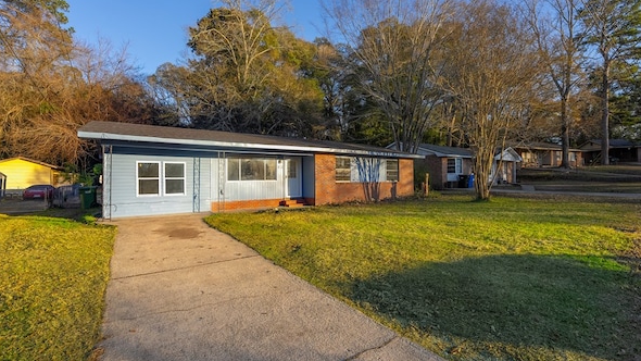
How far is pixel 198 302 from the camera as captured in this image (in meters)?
4.34

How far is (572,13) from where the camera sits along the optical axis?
2986 cm

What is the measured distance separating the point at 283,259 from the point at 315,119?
23.3 metres

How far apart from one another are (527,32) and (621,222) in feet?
31.1

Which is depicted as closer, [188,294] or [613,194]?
[188,294]

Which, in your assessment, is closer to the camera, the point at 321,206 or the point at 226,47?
the point at 321,206

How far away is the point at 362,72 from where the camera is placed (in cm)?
2696

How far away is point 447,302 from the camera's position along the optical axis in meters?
4.22

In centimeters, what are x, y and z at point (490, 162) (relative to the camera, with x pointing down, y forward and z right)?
(-81, 1615, 766)

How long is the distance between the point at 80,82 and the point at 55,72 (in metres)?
1.44

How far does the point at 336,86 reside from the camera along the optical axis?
33.7m

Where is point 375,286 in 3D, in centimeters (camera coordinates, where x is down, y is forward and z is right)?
(140, 481, 73)

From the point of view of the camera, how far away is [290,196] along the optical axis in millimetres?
15372

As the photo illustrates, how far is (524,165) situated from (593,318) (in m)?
42.7

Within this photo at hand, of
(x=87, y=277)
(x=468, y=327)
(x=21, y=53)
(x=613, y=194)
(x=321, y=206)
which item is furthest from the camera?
(x=21, y=53)

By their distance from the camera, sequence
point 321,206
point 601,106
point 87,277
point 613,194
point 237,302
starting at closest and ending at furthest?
point 237,302 < point 87,277 < point 321,206 < point 613,194 < point 601,106

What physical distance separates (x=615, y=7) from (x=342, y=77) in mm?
24282

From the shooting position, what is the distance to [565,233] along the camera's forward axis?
27.3 feet

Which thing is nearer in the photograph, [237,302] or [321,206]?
[237,302]

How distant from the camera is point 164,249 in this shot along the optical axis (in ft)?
23.4

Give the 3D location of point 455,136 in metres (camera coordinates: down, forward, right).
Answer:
(-4.45, 36.28, 13.66)

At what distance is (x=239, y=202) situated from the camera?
13.8 metres

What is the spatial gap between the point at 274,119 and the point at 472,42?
1594cm
